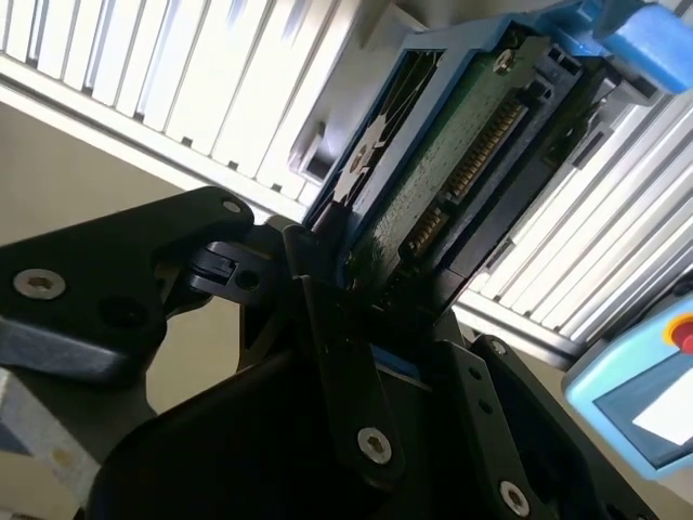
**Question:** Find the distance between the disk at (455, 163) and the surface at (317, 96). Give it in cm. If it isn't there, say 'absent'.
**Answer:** 25.9 centimeters

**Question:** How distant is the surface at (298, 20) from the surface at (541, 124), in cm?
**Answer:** 27.0 centimeters

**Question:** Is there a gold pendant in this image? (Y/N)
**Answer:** N

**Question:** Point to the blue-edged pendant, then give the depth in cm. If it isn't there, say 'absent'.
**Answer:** (639, 402), 43.3 centimeters

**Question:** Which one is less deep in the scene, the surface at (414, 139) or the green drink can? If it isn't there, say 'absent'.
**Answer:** absent

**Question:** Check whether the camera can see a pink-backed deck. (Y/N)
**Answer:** N

